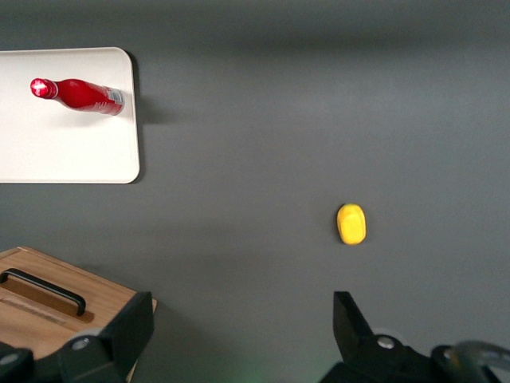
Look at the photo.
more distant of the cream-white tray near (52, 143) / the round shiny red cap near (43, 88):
the cream-white tray
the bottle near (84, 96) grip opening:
4.8 centimetres
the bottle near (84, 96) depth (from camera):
49.1 centimetres
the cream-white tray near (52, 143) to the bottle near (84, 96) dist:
21.4 centimetres
